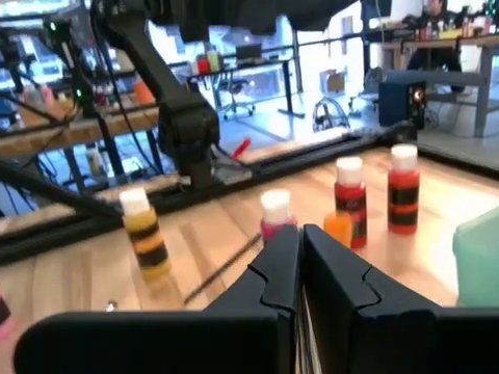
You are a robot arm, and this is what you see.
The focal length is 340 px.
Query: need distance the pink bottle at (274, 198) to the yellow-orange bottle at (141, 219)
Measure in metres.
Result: Roughly 0.151 m.
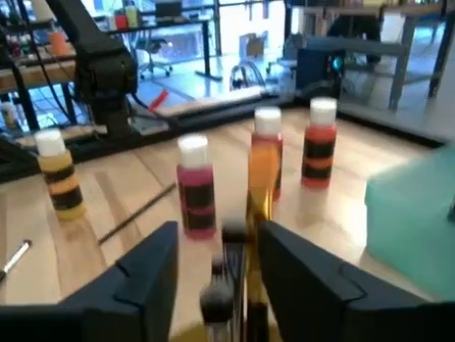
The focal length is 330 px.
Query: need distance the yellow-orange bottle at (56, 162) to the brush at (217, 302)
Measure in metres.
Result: Roughly 0.286 m.
